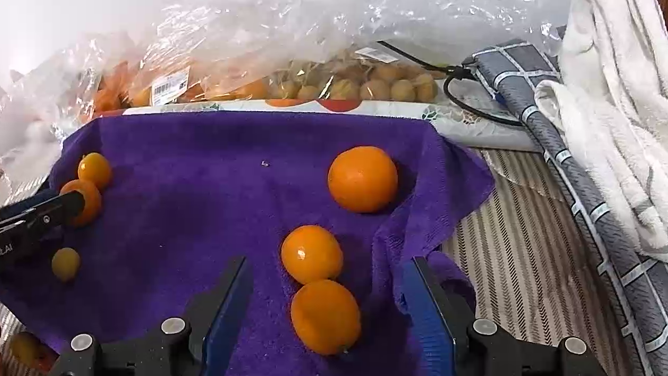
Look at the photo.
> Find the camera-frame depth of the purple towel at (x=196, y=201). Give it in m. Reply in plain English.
Maybe 0.225 m.
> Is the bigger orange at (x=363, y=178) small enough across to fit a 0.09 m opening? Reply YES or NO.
YES.
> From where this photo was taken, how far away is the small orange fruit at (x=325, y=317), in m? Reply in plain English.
Looks like 0.132 m.
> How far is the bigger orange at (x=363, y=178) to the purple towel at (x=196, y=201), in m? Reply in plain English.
About 0.124 m.
